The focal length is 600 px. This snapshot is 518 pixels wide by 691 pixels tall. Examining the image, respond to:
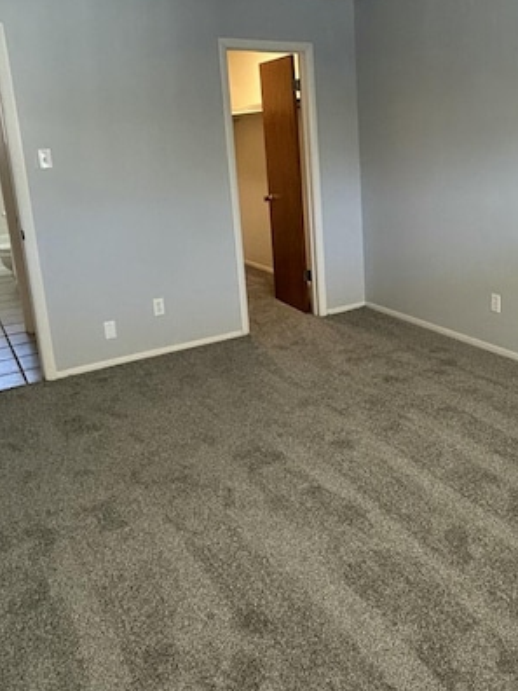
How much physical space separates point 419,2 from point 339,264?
2058 millimetres

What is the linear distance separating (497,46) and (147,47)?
7.19ft

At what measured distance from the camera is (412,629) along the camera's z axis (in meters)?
1.89

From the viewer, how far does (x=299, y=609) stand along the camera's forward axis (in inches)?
80.4

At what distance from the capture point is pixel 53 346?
4.03m

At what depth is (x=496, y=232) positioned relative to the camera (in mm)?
3528

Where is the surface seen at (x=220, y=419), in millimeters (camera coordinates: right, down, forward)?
(-165, 352, 3327)

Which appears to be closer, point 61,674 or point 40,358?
point 61,674

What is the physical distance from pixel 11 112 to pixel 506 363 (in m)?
3.29

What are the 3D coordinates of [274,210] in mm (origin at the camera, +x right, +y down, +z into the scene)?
(169, -1219, 5124)

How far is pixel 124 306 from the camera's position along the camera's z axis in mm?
4169

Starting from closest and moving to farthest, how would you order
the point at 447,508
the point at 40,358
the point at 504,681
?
the point at 504,681, the point at 447,508, the point at 40,358

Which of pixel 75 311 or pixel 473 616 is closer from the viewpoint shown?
pixel 473 616

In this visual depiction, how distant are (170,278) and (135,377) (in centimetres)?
72

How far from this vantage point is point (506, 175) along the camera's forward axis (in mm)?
3336

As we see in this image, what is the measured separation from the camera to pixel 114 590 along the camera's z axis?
2.26 meters

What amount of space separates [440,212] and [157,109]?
201 cm

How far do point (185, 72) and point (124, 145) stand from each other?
2.08ft

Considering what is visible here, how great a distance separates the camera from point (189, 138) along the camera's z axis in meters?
4.01

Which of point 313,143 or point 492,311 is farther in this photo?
point 313,143

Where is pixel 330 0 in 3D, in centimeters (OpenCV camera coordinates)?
(54, -259, 410)

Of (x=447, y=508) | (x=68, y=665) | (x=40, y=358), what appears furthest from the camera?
(x=40, y=358)

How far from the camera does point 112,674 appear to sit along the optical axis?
76.3 inches
